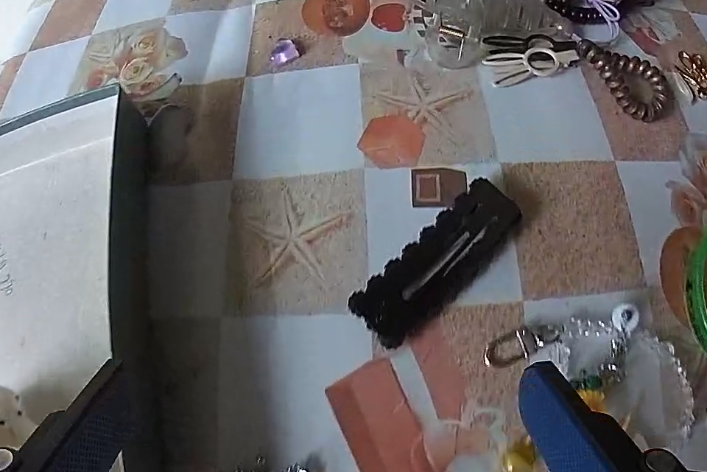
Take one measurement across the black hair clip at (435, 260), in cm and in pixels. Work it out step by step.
Physical size ≈ 2.7 cm
Endpoints: (416, 240), (462, 289)
Size in pixels = √((462 − 416)² + (289 − 240)²) = 67 px
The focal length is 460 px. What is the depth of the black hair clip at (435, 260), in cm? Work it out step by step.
Distance = focal length × physical size ÷ size in pixels = 460 × 2.7 ÷ 67 = 18.5 cm
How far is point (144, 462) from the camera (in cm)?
14.4
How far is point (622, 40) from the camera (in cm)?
21.9
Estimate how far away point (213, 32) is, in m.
0.252
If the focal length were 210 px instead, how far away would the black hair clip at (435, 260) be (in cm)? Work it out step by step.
Distance = focal length × physical size ÷ size in pixels = 210 × 2.7 ÷ 67 = 8.5 cm
